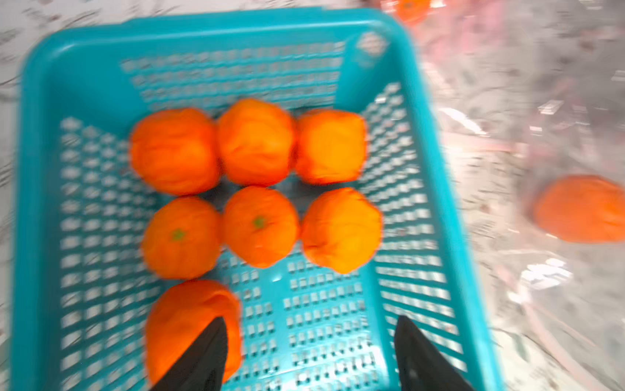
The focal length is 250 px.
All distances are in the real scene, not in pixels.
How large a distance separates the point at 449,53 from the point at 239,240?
331 mm

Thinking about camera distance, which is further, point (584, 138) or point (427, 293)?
point (584, 138)

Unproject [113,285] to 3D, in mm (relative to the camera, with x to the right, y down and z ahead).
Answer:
(-148, 63, 184)

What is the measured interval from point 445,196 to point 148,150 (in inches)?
8.41

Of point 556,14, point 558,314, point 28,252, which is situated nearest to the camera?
point 28,252

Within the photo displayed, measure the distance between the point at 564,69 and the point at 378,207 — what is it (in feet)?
1.110

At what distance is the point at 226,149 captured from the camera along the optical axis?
191 mm

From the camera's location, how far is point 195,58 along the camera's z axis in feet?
0.569

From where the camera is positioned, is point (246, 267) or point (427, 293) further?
point (246, 267)

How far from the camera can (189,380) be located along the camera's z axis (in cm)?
6.8

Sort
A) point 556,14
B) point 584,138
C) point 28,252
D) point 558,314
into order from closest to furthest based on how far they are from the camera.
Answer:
point 28,252, point 558,314, point 584,138, point 556,14

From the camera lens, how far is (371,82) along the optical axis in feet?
0.708

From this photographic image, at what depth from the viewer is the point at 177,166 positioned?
18.7 centimetres

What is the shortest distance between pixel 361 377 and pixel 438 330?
10.3cm

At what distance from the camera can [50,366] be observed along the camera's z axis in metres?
0.134

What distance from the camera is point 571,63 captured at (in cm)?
33.5

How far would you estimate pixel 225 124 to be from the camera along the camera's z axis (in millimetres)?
193

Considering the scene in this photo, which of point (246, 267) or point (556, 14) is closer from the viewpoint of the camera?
point (246, 267)

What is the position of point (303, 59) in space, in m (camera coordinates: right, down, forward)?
(-0.008, -0.102, 0.195)

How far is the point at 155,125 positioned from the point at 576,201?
1.266 ft

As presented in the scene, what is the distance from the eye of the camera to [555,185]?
268mm

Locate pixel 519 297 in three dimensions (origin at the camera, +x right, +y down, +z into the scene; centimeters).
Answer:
(22.3, 10.3, 27.4)

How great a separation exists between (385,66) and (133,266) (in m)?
0.258
